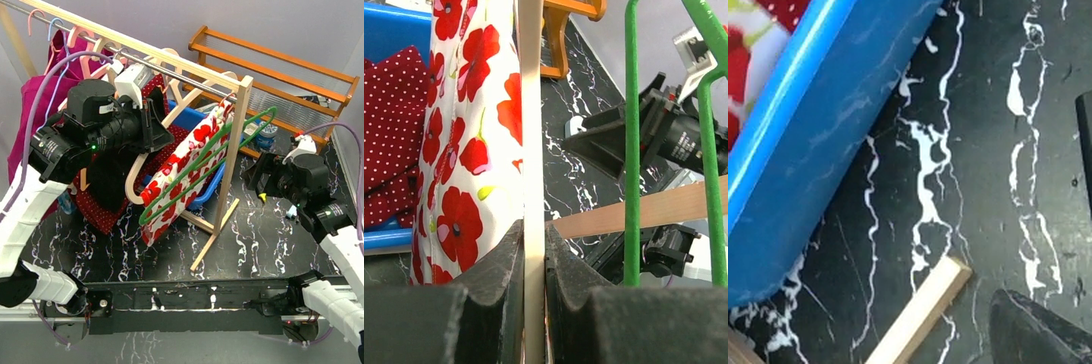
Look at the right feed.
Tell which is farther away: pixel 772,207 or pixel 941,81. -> Pixel 941,81.
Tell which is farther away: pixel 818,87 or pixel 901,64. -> Pixel 901,64.
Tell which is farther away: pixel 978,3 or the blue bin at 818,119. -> Pixel 978,3.
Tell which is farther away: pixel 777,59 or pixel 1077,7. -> Pixel 1077,7.
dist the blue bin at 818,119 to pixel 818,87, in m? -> 0.021 m.
